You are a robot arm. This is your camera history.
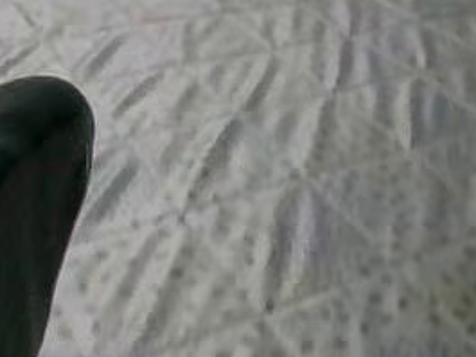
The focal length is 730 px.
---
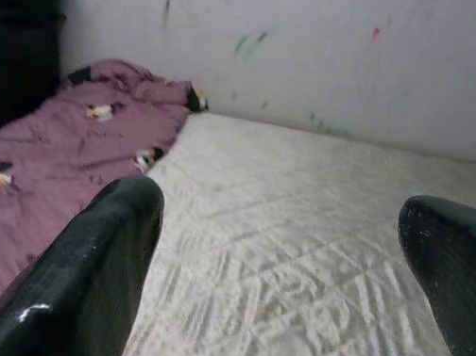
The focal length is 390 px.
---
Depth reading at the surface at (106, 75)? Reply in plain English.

The depth of the surface at (106, 75) is 1401 millimeters.

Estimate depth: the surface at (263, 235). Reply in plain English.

Relative to the camera, the surface at (263, 235) sits at a depth of 803 millimeters.

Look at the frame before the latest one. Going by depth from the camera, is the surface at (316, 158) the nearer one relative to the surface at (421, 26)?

Yep.

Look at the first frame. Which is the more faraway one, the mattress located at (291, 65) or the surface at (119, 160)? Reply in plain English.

From the camera's viewpoint, the farther of the mattress located at (291, 65) and the surface at (119, 160) is the mattress located at (291, 65).

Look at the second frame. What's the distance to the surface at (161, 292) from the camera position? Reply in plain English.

Seen from the camera, the surface at (161, 292) lies at a depth of 624 millimeters.

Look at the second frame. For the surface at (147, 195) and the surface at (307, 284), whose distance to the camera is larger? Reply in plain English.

As for the surface at (147, 195) and the surface at (307, 284), the farther away is the surface at (307, 284).

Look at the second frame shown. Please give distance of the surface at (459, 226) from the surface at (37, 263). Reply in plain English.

The distance separating the surface at (459, 226) and the surface at (37, 263) is roughly 79 millimeters.

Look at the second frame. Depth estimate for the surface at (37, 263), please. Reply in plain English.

The surface at (37, 263) is at a depth of 65 millimeters.

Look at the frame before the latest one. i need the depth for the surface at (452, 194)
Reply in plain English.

The surface at (452, 194) lies at roughly 539 millimeters from the camera.

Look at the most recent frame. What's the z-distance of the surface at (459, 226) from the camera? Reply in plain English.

From the lens, the surface at (459, 226) is about 76 millimeters away.

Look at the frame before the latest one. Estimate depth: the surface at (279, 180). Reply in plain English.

The camera sees the surface at (279, 180) at a depth of 541 millimeters.

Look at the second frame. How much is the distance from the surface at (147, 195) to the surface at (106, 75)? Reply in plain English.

A string stretched from the surface at (147, 195) to the surface at (106, 75) would measure 1428 millimeters.

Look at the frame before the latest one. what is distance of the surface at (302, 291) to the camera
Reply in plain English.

The photo places the surface at (302, 291) at a depth of 451 millimeters.

